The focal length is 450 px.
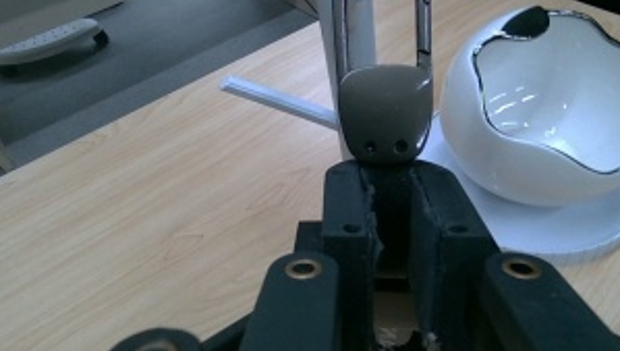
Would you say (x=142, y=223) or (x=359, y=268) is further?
(x=142, y=223)

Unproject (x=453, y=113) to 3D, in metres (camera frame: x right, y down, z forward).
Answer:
(0.090, -0.039, 0.277)

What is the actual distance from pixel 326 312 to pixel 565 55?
31.6 cm

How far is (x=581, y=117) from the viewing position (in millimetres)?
308

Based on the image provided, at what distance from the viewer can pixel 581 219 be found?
0.938 ft

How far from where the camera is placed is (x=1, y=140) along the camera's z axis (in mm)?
1461

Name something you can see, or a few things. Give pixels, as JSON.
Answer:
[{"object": "brown carabiner clip", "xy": [382, 59]}]

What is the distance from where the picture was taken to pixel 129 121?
0.45 metres

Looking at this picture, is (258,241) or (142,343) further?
(258,241)

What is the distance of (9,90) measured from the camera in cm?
166.6

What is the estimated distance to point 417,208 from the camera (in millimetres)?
93

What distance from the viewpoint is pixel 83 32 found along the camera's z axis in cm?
171.6

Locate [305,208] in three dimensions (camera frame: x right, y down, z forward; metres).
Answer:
(-0.003, 0.025, 0.344)

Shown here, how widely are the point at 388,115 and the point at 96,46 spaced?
1.96 meters

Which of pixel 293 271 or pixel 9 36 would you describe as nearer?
pixel 293 271

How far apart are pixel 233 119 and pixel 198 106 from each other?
0.05 m

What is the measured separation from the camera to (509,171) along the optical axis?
0.26 metres

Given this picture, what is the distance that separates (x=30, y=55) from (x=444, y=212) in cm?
194.0
